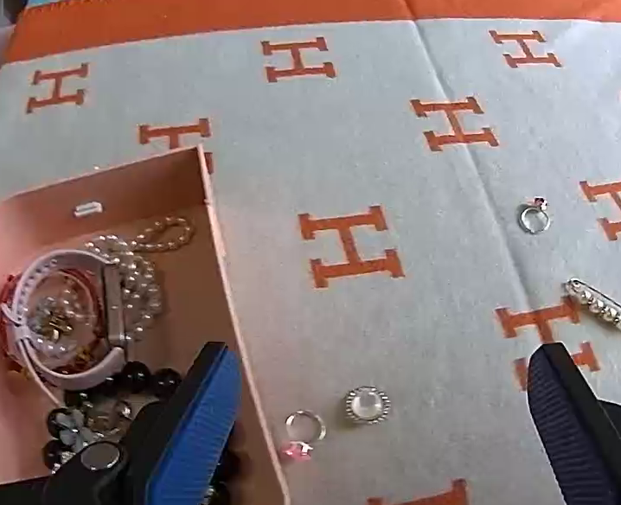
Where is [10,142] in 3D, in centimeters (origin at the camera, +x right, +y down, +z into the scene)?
(-20.4, -6.9, 31.3)

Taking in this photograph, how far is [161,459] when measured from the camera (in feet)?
0.267

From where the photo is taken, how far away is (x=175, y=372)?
0.233 metres

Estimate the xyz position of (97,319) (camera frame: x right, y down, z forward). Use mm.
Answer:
(-102, 33, 239)

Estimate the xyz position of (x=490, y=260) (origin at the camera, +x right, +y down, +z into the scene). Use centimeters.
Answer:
(9.5, 0.5, 27.1)

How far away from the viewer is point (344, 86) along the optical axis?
0.334 m

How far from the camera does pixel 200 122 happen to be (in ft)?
1.045

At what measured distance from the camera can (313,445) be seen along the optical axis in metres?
0.228

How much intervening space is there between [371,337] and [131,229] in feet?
0.451

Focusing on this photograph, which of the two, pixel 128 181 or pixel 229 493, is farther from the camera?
pixel 128 181

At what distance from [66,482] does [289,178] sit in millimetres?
239

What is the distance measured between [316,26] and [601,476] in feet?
1.176

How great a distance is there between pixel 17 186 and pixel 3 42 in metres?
0.394

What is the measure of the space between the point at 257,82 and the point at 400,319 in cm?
18.2

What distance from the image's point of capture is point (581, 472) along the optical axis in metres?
0.079

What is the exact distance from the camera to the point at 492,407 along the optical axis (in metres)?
0.234

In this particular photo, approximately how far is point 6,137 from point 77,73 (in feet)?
0.228

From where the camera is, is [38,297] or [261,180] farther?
[261,180]

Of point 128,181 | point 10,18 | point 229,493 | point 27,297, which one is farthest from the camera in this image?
point 10,18

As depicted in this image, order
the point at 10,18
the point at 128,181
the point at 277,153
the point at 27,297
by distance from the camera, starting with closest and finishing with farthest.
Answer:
the point at 27,297 → the point at 128,181 → the point at 277,153 → the point at 10,18

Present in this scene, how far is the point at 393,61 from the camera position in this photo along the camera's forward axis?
34.6 centimetres

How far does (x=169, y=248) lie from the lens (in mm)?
270

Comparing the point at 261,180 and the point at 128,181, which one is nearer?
the point at 128,181
